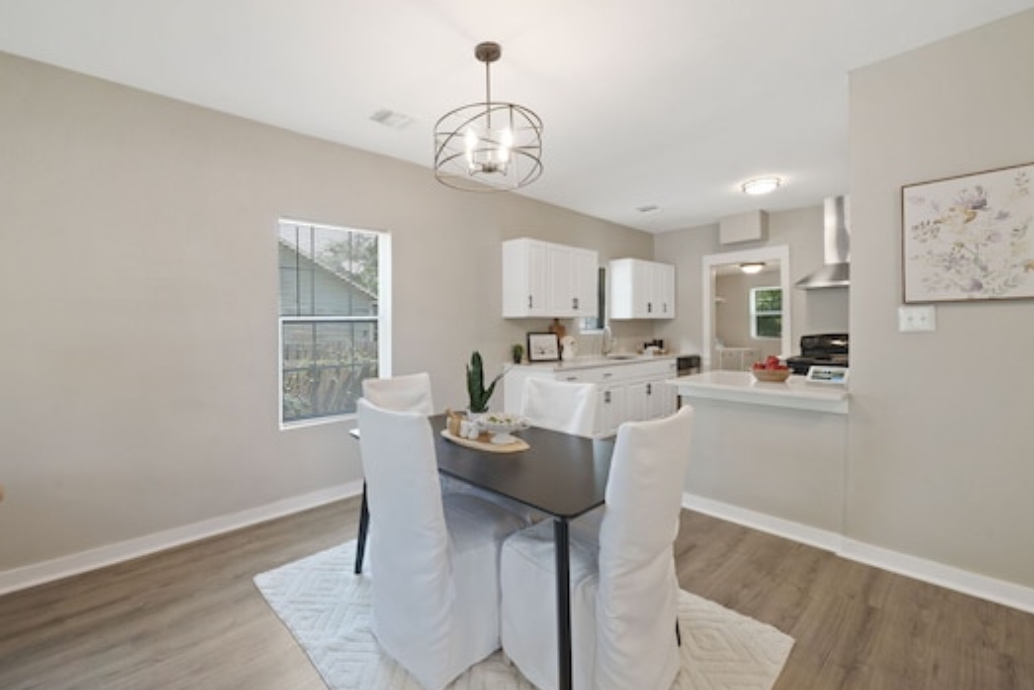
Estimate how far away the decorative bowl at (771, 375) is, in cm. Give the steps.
Edge pixels: (752, 374), (790, 373)
Real span ≈ 24.6 cm
Span in the image = √((790 − 752)² + (374 − 373)²) = 38 px
Focal length ≈ 460 px
Distance = focal length × real span / span in the image = 460 × 24.6 / 38 = 297.8 cm
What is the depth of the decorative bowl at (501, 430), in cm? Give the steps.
Edge pixels: (476, 426), (526, 426)
Real span ≈ 23.3 cm
Span in the image = 526 − 476 = 50 px
Distance = focal length × real span / span in the image = 460 × 23.3 / 50 = 214.4 cm
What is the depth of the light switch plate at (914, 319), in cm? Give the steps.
Edge pixels: (897, 319), (936, 319)
Real span ≈ 19.1 cm
Span in the image = 936 − 897 = 39 px
Distance = focal length × real span / span in the image = 460 × 19.1 / 39 = 225.3 cm
